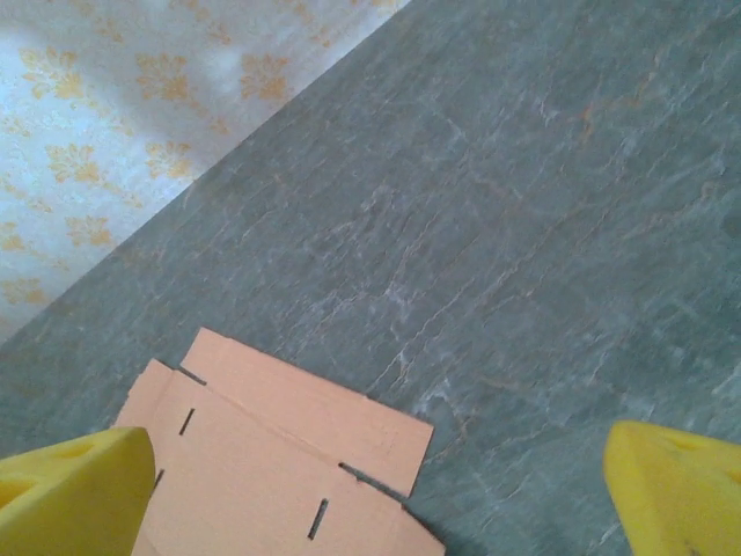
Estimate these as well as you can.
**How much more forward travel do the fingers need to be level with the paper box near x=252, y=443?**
approximately 13.9 centimetres

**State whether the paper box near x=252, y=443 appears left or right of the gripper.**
left

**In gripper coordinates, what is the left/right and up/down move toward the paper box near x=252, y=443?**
left by 7.7 centimetres; down by 14.6 centimetres

